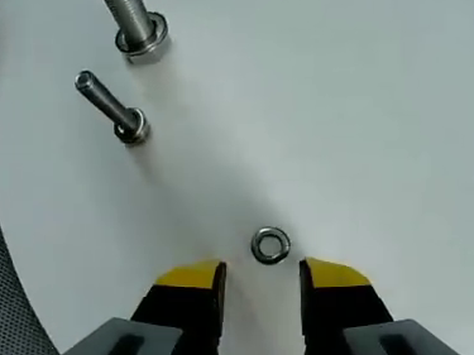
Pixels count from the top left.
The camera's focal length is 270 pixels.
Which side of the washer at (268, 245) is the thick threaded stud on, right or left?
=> Left
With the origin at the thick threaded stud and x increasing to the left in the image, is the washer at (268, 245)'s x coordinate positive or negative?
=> Negative
